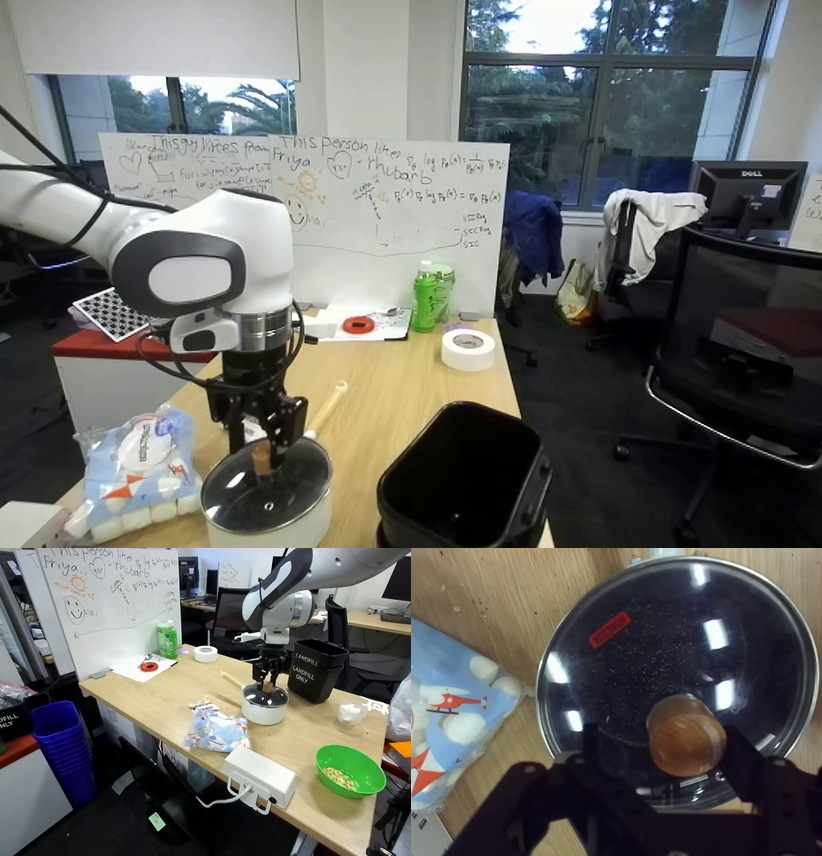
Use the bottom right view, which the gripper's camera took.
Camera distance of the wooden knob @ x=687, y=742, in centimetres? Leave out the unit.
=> 14.0
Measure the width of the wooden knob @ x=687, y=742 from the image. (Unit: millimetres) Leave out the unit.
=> 34
